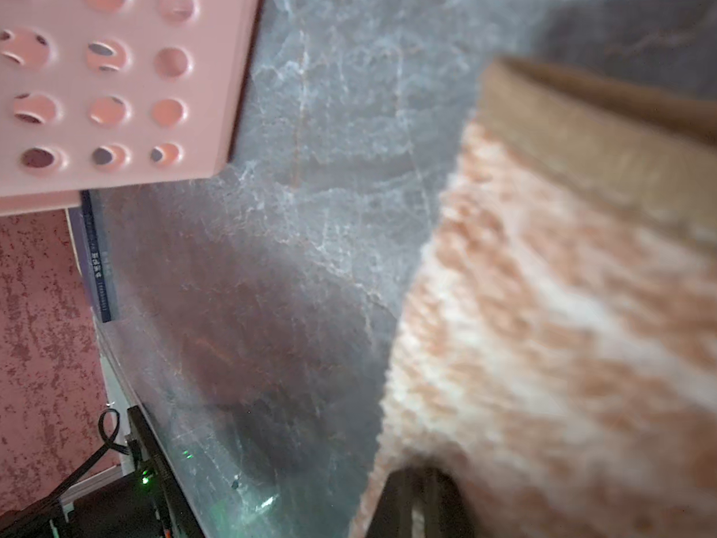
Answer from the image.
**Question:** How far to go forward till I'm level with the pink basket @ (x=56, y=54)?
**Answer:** 4.7 centimeters

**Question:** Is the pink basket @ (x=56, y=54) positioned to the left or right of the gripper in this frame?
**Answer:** Left

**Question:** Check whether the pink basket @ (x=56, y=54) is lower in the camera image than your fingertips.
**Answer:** No

